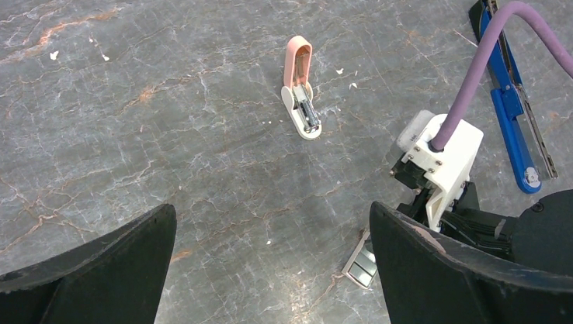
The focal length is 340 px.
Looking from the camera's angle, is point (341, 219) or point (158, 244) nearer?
point (158, 244)

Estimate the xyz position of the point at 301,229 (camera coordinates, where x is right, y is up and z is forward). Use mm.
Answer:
(16, -72, 361)

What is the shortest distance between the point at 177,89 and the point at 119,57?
68 mm

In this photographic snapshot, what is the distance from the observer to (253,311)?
0.326 metres

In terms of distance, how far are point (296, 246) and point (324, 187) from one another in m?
0.072

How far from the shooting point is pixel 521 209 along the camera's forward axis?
456mm

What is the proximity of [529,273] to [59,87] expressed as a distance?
0.386m

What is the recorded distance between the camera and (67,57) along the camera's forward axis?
332mm

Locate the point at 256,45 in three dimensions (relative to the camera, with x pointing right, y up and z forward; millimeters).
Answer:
(-36, 138, 398)

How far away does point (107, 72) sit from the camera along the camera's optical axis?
1.116ft

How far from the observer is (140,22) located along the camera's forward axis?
1.190 ft

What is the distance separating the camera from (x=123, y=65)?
0.347 metres

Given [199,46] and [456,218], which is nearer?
[456,218]

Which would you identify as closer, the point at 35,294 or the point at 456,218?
the point at 35,294

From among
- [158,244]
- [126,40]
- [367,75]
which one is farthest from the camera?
[367,75]

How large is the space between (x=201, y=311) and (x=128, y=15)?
12.62 inches

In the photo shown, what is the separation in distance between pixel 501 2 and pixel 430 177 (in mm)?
499

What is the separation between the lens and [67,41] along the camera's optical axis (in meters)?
0.336

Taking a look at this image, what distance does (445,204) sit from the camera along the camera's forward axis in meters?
0.217

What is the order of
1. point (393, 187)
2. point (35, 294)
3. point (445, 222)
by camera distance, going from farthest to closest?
point (393, 187)
point (445, 222)
point (35, 294)

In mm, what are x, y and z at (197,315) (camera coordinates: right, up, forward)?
(-84, -145, 311)

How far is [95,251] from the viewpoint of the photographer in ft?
0.293

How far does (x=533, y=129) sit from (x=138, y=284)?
52.4cm
